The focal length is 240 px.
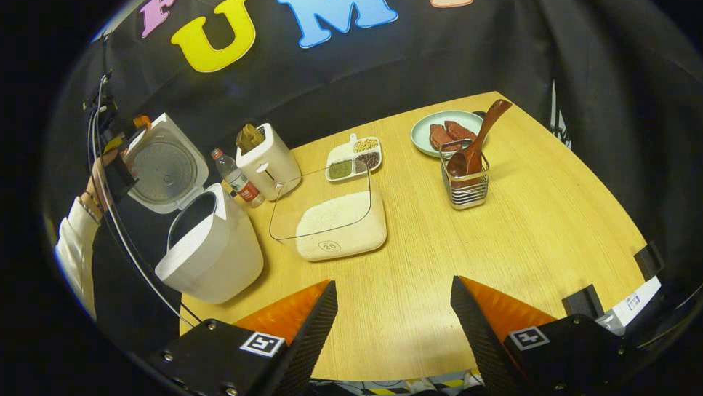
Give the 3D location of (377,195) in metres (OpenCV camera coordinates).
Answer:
(0.051, -0.005, 0.456)

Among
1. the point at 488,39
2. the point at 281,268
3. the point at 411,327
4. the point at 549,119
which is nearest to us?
the point at 411,327

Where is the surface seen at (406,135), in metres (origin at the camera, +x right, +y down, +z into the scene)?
(0.153, -0.205, 0.633)

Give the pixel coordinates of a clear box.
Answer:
(341,218)

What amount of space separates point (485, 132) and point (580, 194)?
26.0cm

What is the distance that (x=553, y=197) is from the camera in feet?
1.071

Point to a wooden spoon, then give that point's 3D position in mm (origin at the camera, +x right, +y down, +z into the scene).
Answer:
[483, 131], at (218, -127, 332)

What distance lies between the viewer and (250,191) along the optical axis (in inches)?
24.40

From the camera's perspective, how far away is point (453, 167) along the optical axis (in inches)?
14.98

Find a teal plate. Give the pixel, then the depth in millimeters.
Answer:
(421, 127), 596 millimeters

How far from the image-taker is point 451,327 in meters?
0.278

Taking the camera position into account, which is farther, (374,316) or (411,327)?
(374,316)

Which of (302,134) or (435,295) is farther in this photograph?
(302,134)

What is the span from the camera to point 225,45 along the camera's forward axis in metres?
0.528

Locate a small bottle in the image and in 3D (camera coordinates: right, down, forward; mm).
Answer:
[237,182], at (-316, -44, 586)

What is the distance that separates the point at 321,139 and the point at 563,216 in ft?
2.485

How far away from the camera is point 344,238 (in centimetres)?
38.3

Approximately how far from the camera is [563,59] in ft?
1.385

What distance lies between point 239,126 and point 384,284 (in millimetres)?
777

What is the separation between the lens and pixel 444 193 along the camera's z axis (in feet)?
1.481

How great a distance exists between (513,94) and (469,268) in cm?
84.2

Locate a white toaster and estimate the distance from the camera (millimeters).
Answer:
(270, 164), 563 millimeters

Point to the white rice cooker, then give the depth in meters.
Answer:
[214,255], 0.357 meters
